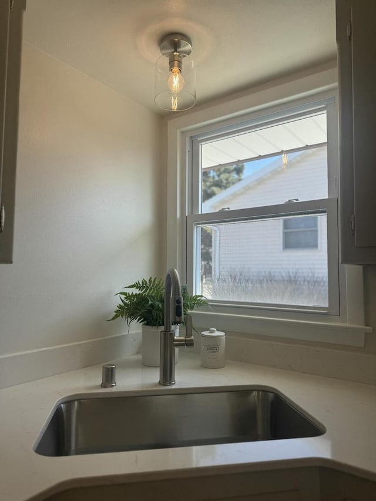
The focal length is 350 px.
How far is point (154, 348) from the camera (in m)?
1.582
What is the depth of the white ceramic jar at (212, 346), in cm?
156.2
